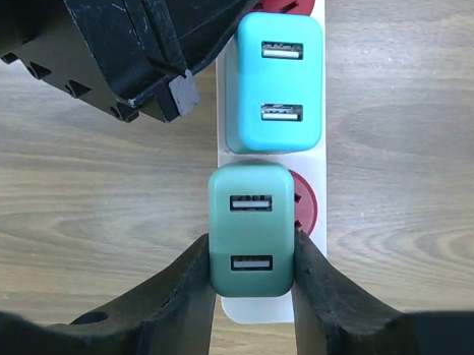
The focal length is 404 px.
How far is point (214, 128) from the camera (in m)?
0.223
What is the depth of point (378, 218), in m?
0.236
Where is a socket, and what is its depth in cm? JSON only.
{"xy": [259, 308], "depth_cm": 17.4}
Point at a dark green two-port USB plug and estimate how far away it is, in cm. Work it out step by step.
Pixel: (251, 229)
Edge pixels: (251, 165), (251, 296)
Size in pixels = 296 − 165 = 131 px
Actual size ≈ 4.2 cm
Distance from the camera = focal length × actual size / size in pixels = 404 × 4.2 / 131 = 13.0 cm
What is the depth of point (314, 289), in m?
0.093
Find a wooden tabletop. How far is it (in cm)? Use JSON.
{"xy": [449, 148], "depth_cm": 22.5}
